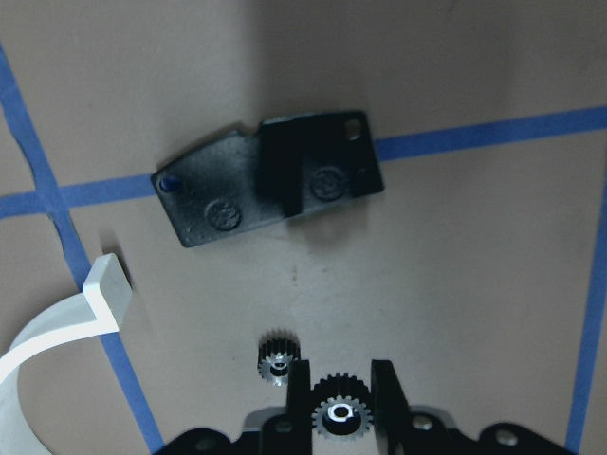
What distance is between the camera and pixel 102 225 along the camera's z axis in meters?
0.187

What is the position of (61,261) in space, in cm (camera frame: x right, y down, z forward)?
(-10.7, 1.4, 19.3)

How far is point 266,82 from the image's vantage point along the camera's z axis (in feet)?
0.544

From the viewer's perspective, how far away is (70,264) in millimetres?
194

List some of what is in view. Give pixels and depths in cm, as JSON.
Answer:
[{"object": "white arc strip", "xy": [57, 327], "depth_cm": 18.1}, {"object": "smaller black gear", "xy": [277, 357], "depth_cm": 20.6}, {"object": "bearing gear", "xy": [340, 413], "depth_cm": 15.0}, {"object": "flat black plate", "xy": [271, 181], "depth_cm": 17.1}]

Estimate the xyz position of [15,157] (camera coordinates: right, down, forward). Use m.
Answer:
(-0.114, -0.028, 0.172)

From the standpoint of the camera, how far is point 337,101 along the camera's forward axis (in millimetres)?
171

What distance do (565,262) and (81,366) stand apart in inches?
9.52

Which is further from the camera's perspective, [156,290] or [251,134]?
[156,290]

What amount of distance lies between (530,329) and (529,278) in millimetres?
32

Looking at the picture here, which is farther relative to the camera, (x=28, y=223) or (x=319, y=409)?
(x=28, y=223)

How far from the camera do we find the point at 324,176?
171 mm

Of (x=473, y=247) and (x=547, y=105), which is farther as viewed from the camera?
(x=473, y=247)

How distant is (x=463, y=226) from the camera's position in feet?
0.649

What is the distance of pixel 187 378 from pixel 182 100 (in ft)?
0.457

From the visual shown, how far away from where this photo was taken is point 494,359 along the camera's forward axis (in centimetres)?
23.3

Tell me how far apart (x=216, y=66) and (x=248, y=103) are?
0.017m

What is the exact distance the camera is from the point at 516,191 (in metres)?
0.192
